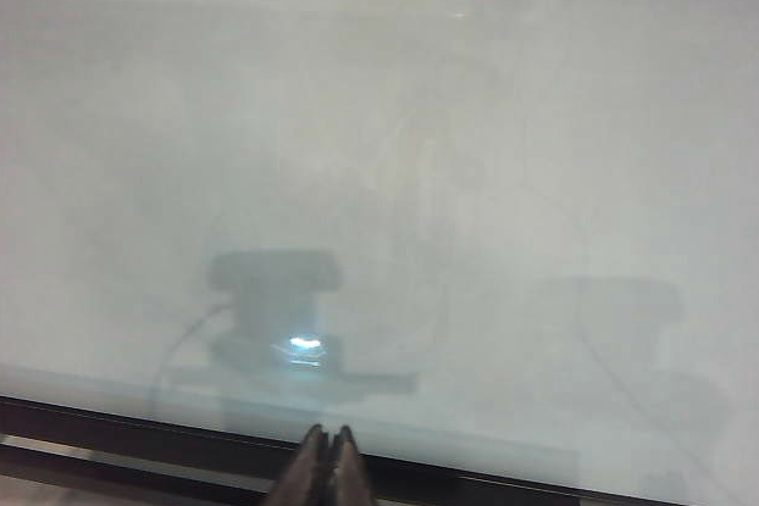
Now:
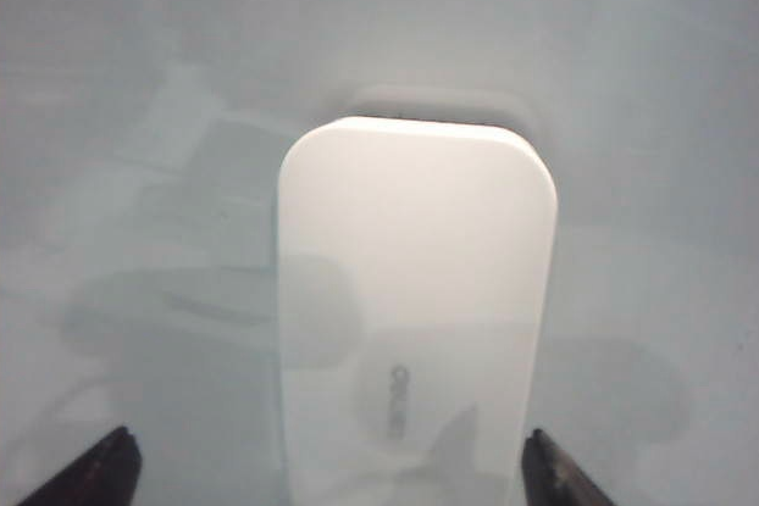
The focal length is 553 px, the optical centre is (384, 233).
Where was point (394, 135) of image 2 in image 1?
out of view
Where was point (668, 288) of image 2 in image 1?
out of view
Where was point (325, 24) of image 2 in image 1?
out of view
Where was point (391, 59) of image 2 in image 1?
out of view
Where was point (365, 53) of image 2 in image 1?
out of view
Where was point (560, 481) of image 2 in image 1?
on the gripper
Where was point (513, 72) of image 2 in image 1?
out of view
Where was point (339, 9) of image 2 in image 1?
out of view
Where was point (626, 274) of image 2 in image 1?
out of view
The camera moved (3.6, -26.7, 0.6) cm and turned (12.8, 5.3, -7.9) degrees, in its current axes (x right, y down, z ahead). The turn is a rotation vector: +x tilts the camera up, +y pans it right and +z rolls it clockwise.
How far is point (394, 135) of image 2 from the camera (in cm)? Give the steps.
In image 1: out of view, so can't triangulate
Depth by eye ≈ 11.5 cm
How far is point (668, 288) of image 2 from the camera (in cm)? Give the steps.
In image 1: out of view, so can't triangulate
Depth by eye ≈ 14.2 cm
